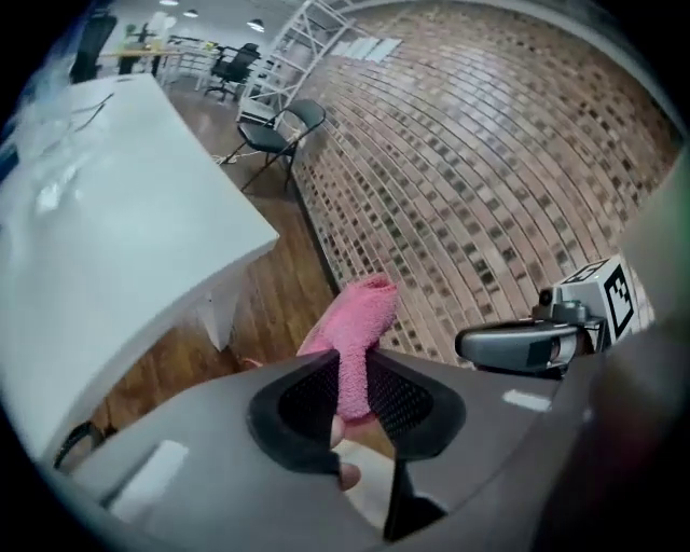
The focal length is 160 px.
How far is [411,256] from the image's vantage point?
0.746m

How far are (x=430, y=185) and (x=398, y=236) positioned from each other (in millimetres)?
286

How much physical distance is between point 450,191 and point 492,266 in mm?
359

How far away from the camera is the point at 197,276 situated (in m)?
0.098

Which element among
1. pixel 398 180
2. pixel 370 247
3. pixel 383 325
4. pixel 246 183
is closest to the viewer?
pixel 383 325

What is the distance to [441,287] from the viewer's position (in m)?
0.656

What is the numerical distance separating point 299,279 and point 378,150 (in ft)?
3.081

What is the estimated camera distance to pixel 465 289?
58.6cm

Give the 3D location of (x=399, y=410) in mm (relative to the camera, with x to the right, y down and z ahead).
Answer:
(26, 69, 64)

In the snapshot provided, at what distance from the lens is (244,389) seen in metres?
0.049

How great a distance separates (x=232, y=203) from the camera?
14.3 centimetres

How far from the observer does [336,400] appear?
93 millimetres

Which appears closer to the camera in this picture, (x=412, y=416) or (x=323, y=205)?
(x=412, y=416)

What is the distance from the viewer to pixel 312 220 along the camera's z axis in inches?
50.69

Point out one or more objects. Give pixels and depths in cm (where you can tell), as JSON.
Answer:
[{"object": "cloth", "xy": [362, 323], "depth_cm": 10.4}, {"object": "counter", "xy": [129, 215]}]

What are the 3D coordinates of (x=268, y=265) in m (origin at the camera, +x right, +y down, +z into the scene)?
(-0.488, -0.036, 0.953)

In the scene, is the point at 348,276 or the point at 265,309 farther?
the point at 348,276

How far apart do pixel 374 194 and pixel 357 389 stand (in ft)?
3.068
